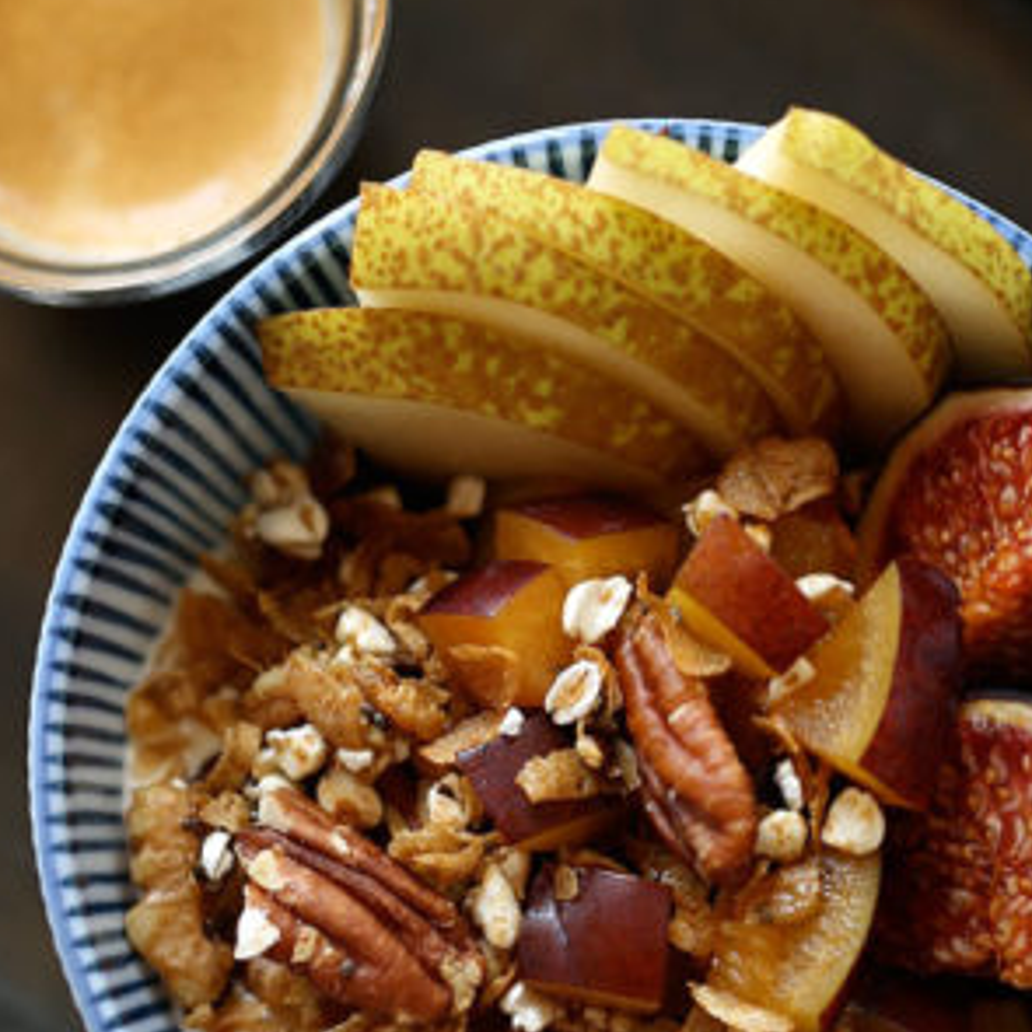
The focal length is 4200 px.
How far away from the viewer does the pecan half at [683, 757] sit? From the look of it, the pecan half at [683, 757] is 392 mm from the camera.
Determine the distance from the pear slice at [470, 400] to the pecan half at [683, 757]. The pear slice at [470, 400] and the pecan half at [683, 757] are 42 mm apart.
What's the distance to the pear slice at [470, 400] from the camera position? From the lens, the pear slice at [470, 400] is about 407 mm away.
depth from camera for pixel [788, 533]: The depth of pixel [788, 533] is 406 mm.
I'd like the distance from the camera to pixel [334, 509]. In camera coordinates, pixel [334, 509] has a depth of 427 mm.
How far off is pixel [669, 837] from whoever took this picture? The estimated depth of pixel [669, 837] from the camera is 395 mm.
